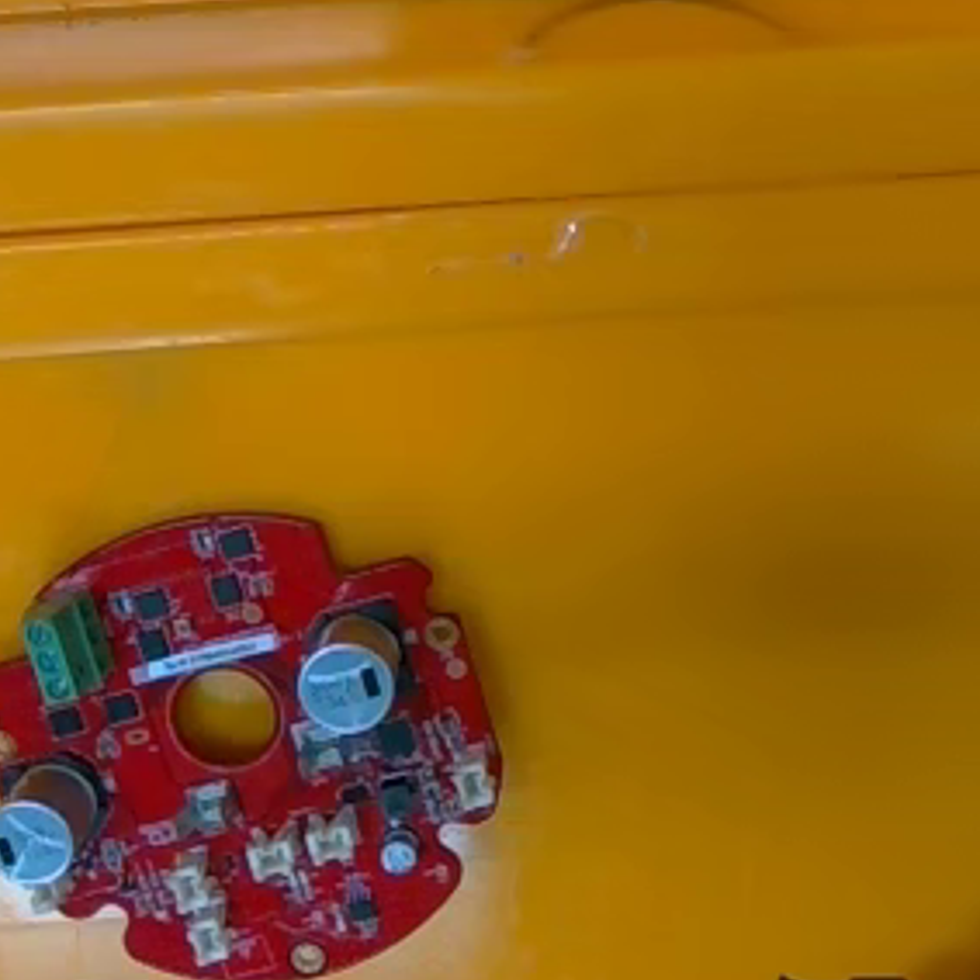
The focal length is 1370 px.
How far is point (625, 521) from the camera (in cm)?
24.0
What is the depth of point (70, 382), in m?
0.231
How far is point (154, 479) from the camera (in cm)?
23.6
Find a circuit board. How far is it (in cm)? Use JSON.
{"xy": [309, 853], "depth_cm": 24.7}
